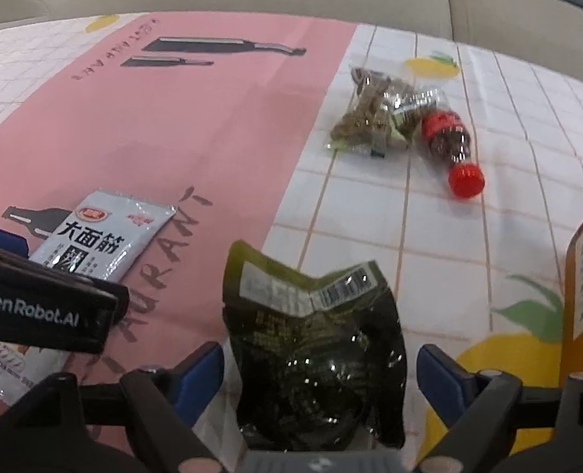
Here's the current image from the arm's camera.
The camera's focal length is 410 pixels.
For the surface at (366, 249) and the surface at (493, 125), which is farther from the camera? It would be the surface at (493, 125).
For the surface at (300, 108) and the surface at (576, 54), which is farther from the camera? It would be the surface at (576, 54).
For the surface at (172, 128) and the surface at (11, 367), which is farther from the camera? It would be the surface at (172, 128).
